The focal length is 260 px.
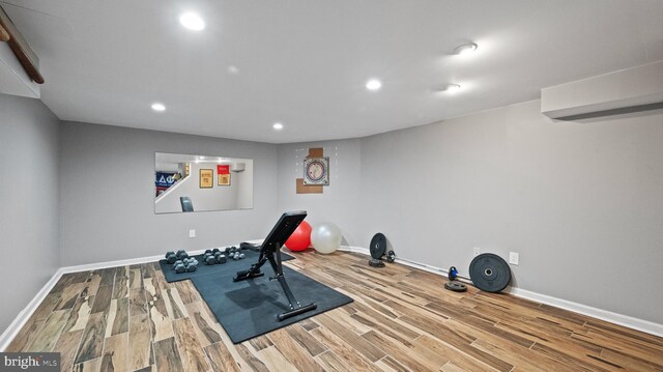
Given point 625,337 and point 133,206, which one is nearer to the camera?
point 625,337

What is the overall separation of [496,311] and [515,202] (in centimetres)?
122

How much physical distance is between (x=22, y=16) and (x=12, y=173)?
150 cm

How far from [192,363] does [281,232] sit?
1293mm

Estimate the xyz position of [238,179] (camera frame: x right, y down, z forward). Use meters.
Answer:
(-1.86, -0.12, 5.25)

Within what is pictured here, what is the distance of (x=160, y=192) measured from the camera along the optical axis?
438cm

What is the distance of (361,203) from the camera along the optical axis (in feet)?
16.1

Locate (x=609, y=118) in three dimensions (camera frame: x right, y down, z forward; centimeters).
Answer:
(257, -62, 242)

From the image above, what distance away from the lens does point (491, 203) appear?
10.5ft

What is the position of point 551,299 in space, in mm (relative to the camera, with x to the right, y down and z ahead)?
(2298, 1190, 2732)

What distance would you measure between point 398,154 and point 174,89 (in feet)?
10.4

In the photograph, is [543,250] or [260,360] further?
[543,250]

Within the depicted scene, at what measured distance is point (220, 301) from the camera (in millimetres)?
2789

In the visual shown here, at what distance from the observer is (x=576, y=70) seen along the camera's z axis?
6.95ft

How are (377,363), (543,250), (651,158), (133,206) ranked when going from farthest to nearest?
1. (133,206)
2. (543,250)
3. (651,158)
4. (377,363)

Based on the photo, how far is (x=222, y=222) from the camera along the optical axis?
5.04 meters

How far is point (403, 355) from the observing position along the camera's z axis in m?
1.92

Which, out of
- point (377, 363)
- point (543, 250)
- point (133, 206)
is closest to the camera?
point (377, 363)

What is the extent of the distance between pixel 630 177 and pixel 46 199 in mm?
6010

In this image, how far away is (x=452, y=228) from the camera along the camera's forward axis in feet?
11.8

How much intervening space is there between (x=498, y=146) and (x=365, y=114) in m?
1.65

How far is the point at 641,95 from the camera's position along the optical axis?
2.04m

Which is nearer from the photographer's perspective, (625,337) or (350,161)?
(625,337)
